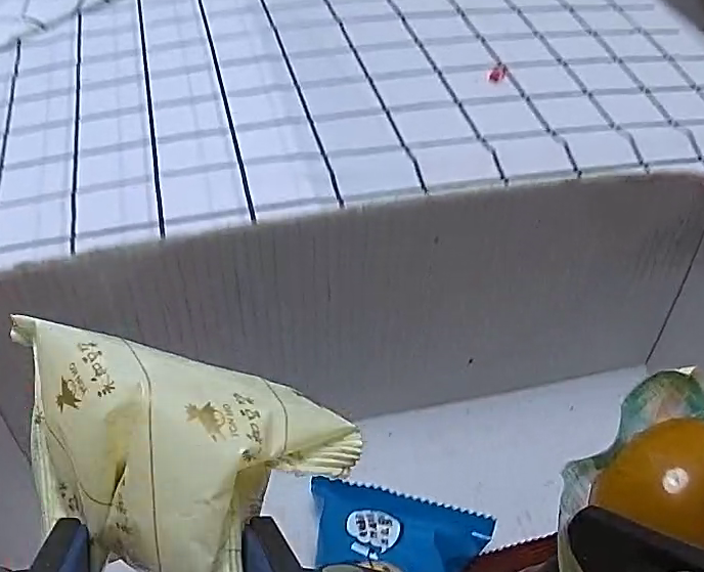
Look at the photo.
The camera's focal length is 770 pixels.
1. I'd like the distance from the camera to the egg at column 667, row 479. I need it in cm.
17.1
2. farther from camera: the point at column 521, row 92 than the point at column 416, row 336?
Yep
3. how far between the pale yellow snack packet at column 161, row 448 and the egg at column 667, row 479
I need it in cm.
12.0
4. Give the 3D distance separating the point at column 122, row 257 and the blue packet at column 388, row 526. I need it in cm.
12.2
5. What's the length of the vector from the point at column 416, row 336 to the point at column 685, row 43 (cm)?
41.6
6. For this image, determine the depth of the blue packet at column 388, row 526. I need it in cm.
24.5
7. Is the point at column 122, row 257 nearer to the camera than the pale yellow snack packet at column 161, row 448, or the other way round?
pale yellow snack packet at column 161, row 448
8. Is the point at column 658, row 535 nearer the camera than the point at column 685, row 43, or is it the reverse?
point at column 658, row 535
